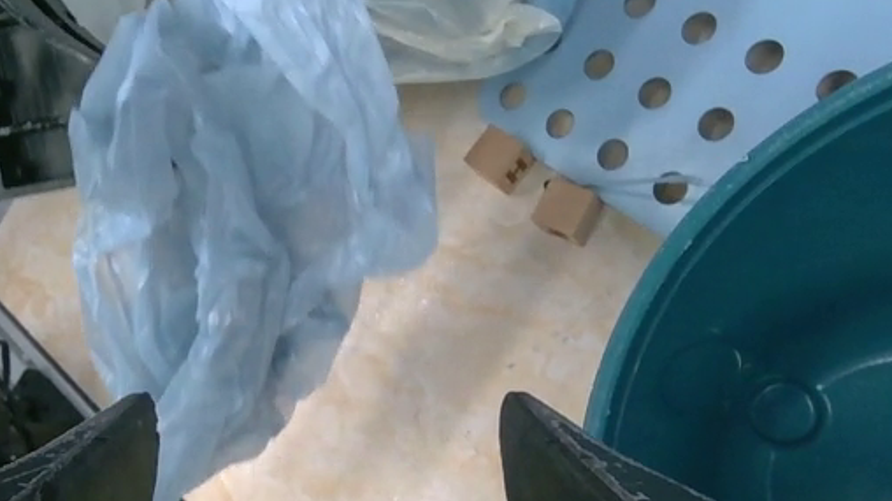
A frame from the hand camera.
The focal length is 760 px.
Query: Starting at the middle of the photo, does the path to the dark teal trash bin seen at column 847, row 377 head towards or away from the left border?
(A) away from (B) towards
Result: (A)
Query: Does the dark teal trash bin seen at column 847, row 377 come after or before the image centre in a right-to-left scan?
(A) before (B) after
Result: (A)
